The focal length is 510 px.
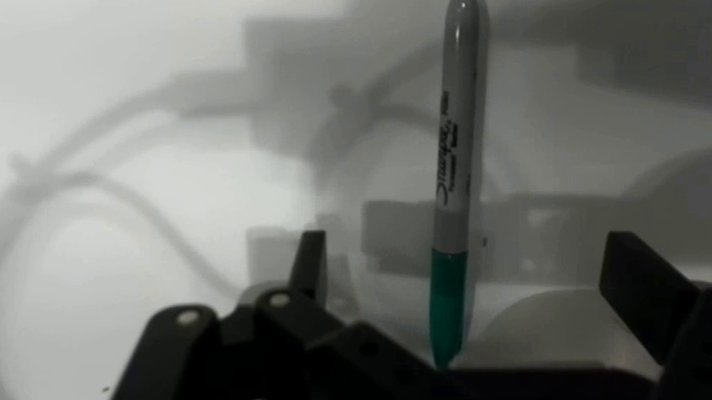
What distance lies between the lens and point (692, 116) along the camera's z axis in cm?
18.6

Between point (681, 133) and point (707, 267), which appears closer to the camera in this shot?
point (681, 133)

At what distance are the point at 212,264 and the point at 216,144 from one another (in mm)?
48

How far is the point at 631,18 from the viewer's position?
0.569 ft

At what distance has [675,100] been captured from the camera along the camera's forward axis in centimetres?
18.4

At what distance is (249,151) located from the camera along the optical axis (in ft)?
0.607

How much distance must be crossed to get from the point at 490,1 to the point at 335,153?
74mm

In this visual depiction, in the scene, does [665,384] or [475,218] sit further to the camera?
[475,218]

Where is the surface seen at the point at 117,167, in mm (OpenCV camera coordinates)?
(-86, -12, 186)

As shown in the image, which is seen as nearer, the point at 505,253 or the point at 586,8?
the point at 586,8

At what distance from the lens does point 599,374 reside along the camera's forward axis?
94 millimetres

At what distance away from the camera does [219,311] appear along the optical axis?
208 millimetres

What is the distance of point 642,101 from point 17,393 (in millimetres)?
274

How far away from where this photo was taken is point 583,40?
17.5cm

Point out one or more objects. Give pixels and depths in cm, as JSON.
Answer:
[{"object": "pen", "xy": [457, 114], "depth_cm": 18.0}]

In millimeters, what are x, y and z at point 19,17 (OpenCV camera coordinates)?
(-109, -59, 168)

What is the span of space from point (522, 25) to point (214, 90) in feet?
0.353

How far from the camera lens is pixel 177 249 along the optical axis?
19.8cm
